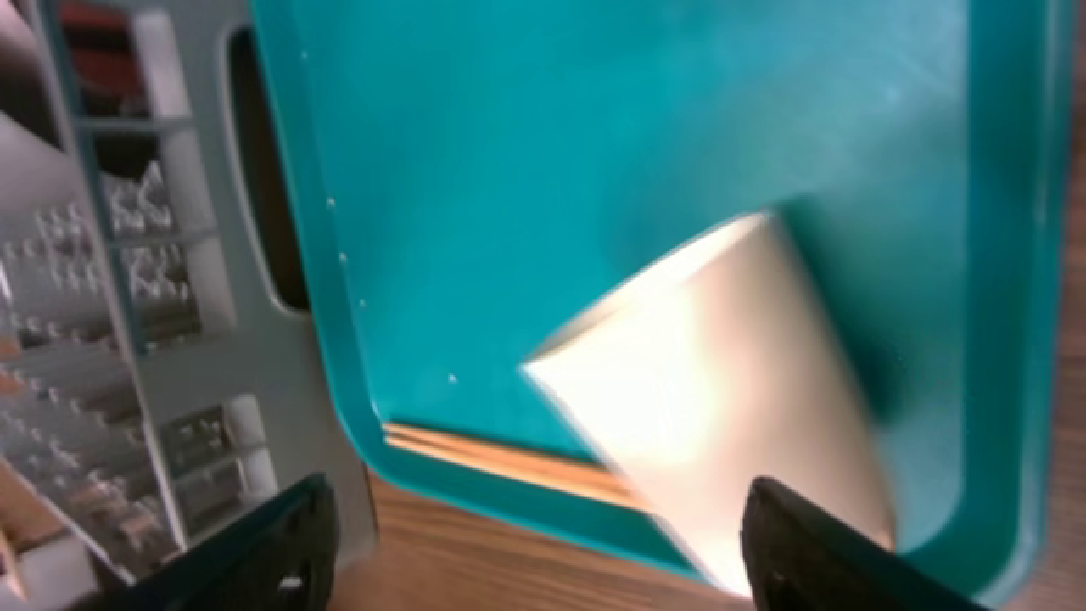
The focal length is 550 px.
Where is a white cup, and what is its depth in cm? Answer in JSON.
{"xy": [696, 375], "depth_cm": 12.9}
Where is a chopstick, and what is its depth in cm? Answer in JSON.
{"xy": [567, 476], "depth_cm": 24.0}
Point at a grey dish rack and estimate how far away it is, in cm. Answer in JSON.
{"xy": [167, 416], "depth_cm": 26.0}
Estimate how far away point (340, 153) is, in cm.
28.2
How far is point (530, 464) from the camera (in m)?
0.25
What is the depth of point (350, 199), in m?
0.29
